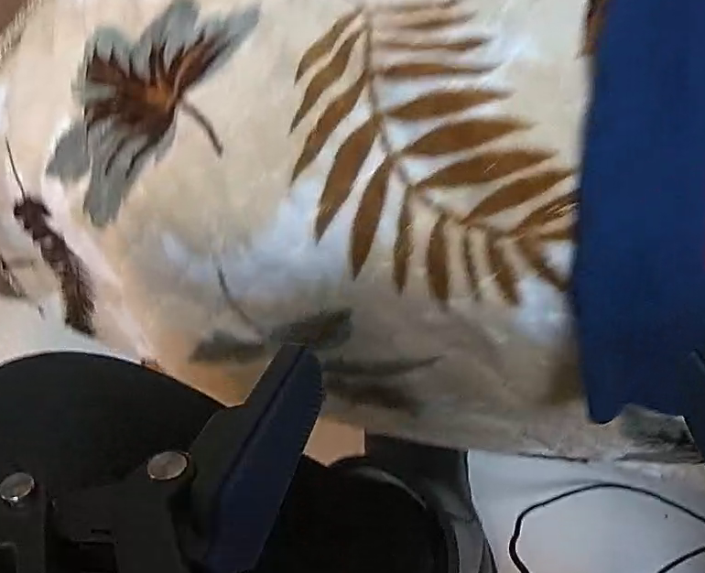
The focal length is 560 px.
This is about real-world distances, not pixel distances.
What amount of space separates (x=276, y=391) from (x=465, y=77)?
161 millimetres

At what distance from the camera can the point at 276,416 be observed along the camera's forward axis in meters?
0.101

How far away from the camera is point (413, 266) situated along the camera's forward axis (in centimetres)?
21.9

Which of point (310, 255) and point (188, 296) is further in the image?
point (188, 296)

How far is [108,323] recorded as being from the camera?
0.367m

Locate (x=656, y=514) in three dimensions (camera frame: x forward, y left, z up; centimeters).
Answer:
(47.0, -28.3, -24.1)

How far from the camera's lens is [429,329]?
0.784 feet

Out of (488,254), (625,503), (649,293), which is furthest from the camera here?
(625,503)

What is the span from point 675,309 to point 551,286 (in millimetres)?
47

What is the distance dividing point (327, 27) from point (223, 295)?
0.454ft

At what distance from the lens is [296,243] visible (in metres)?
0.234

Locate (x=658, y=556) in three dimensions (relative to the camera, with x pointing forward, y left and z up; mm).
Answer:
(454, -279, -283)

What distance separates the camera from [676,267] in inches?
6.68

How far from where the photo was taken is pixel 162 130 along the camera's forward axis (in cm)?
26.0

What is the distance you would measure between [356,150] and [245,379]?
0.627 ft

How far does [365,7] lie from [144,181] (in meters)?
0.135

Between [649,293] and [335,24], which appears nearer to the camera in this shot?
[649,293]

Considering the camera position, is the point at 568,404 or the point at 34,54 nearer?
the point at 568,404

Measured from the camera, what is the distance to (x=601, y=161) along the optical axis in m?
0.182

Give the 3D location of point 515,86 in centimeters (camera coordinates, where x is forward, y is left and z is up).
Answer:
(20.5, -6.2, 7.9)

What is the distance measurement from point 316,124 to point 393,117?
0.112ft

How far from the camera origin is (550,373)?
0.233m

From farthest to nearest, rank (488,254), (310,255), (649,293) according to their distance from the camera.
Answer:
(310,255) > (488,254) > (649,293)
